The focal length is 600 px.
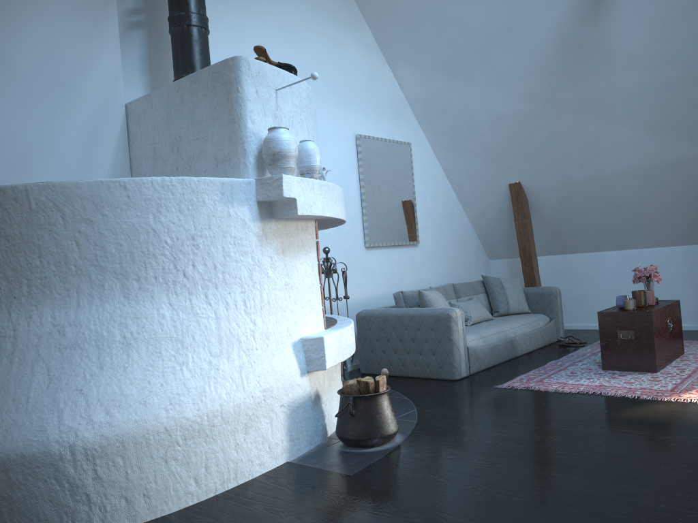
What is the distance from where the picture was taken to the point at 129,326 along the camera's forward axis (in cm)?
293

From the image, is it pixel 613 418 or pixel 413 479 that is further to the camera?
pixel 613 418

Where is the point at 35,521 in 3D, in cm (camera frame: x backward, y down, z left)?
(-251, 108, 130)

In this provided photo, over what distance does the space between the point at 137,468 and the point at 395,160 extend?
15.8 ft

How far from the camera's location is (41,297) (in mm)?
2921

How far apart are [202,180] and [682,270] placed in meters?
5.83

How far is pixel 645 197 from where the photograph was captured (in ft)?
21.6

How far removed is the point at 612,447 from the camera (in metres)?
3.15

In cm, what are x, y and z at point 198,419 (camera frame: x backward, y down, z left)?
(-290, 76, 72)

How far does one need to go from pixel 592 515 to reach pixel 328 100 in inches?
184

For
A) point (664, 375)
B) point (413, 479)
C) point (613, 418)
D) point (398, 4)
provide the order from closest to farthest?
point (413, 479) < point (613, 418) < point (664, 375) < point (398, 4)

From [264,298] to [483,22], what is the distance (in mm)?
4095

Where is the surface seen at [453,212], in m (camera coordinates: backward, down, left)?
(-7.73, -0.62, -1.34)

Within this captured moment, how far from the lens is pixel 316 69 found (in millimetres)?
5953

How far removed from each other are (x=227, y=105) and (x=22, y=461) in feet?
6.87

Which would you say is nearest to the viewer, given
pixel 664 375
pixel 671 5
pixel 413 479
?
pixel 413 479

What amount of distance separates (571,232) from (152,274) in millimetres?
5718

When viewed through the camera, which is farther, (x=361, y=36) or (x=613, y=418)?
(x=361, y=36)

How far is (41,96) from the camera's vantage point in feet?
12.3

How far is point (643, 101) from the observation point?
584cm

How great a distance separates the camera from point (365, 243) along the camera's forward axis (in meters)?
6.34

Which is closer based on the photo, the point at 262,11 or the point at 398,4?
the point at 262,11

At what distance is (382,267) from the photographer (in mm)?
6533
